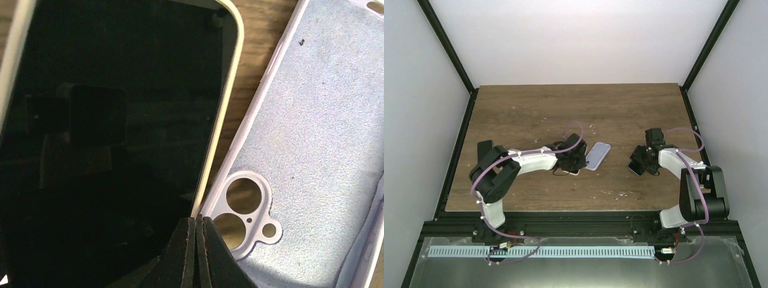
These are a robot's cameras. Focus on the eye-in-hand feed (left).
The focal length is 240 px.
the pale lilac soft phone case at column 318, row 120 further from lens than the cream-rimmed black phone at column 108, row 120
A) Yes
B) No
A) Yes
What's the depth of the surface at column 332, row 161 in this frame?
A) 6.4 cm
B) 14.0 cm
B) 14.0 cm
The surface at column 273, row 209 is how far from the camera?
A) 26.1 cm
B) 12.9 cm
B) 12.9 cm
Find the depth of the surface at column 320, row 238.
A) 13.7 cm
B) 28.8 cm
A) 13.7 cm
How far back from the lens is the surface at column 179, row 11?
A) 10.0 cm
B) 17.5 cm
A) 10.0 cm
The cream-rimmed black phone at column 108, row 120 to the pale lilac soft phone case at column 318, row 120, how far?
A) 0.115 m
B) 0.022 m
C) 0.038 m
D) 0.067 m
A) 0.115 m
